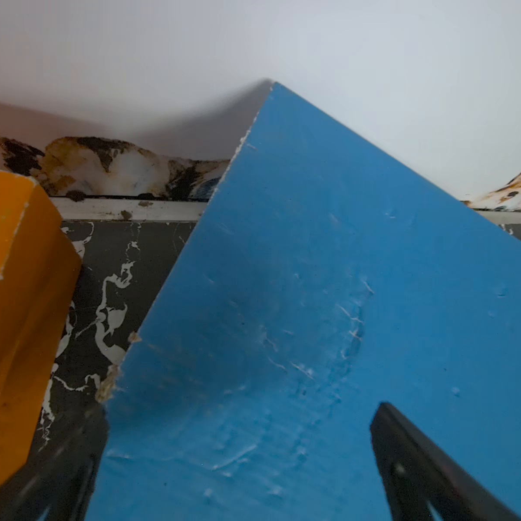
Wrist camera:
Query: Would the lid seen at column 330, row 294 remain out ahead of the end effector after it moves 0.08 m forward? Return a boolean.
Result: False
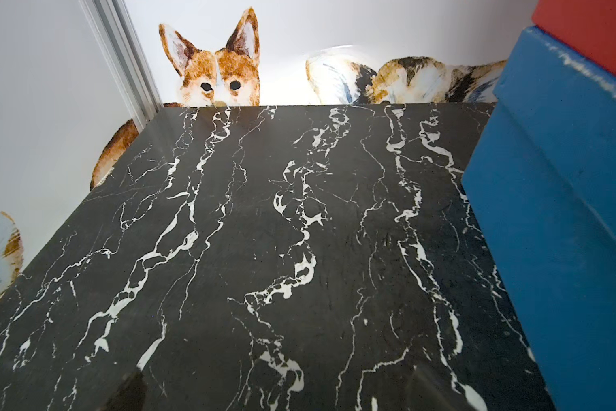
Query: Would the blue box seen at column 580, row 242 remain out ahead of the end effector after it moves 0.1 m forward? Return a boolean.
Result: False
